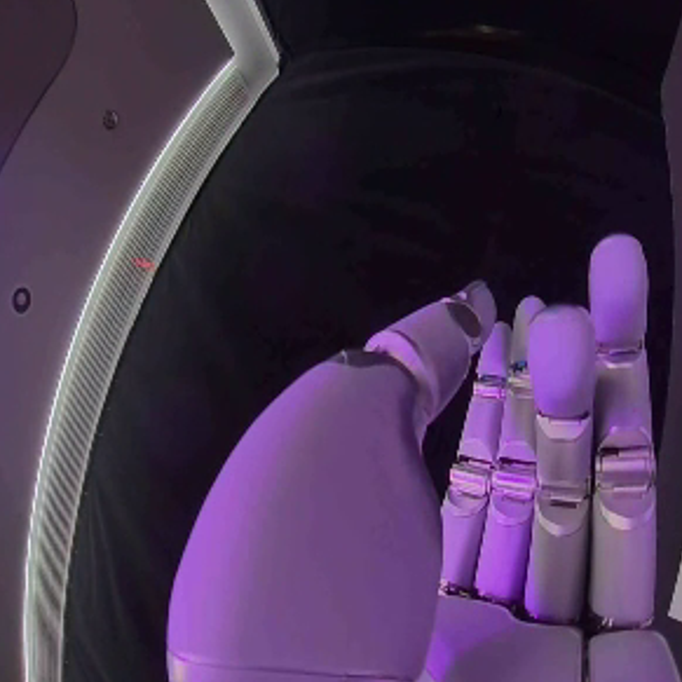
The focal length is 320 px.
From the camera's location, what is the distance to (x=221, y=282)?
1.191m

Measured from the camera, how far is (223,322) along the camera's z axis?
110.3cm

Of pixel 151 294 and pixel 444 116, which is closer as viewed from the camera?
pixel 444 116

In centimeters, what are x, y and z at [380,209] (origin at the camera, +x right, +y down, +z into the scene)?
(11.0, -31.8, 93.7)

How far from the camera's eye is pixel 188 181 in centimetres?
157.4

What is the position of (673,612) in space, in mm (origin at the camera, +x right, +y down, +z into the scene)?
(263, 169, 116)

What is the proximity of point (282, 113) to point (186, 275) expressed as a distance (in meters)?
0.773

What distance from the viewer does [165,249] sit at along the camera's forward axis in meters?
1.504

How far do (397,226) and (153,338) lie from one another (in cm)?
109.2

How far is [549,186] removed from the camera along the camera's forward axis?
700mm

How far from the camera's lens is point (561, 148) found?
28.31 inches

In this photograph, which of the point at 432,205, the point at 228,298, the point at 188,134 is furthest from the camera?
the point at 188,134

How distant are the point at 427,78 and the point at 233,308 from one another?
994 millimetres

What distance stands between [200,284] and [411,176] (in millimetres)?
867

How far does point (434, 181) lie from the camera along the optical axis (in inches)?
34.61

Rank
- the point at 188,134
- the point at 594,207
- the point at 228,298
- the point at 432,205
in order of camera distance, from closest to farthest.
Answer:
the point at 594,207, the point at 432,205, the point at 228,298, the point at 188,134

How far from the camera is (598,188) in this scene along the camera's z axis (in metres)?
0.627

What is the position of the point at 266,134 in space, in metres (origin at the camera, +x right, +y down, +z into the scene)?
(-0.392, -0.811, 1.478)

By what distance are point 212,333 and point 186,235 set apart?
0.612 metres

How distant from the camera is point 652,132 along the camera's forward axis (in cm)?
59.3

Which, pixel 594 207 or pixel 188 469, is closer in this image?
pixel 594 207

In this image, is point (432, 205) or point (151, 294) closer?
point (432, 205)

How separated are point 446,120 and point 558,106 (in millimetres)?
372
